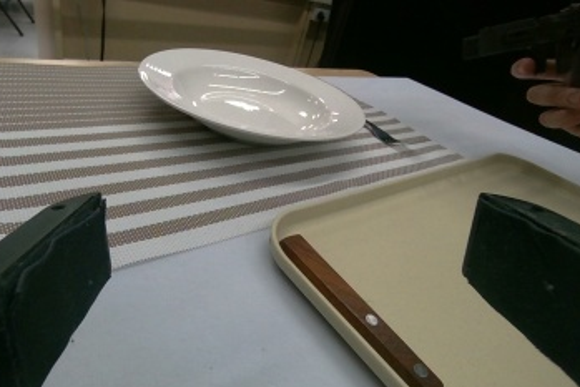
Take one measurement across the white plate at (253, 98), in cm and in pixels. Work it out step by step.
Real span ≈ 19.8 cm
Edges: (142, 63), (352, 133)
Span in the image = √((352 − 142)² + (133 − 63)²) = 221 px
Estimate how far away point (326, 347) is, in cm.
16.6
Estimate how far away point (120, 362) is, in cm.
14.1
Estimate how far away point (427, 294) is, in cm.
20.8
